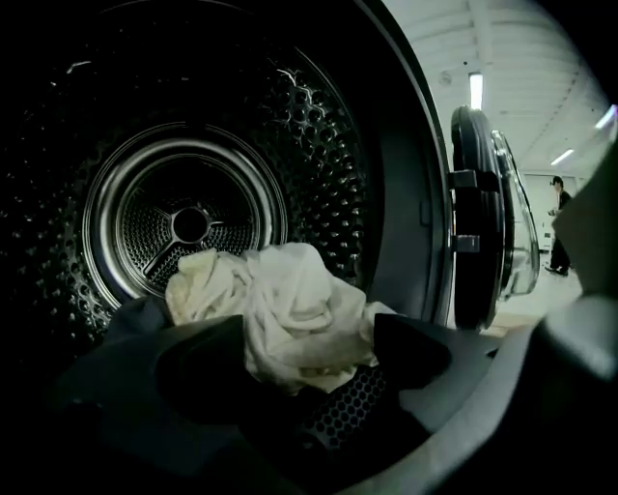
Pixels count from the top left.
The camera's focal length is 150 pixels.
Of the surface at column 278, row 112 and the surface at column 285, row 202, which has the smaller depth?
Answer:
The surface at column 278, row 112
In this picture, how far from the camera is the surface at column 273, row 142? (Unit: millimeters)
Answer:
347 mm
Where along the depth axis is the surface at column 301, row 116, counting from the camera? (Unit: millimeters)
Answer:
247 mm
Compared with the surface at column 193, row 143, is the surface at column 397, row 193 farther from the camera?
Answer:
No
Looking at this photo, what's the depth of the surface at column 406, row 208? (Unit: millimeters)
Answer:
139 mm
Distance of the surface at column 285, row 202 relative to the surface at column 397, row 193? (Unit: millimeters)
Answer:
381 mm
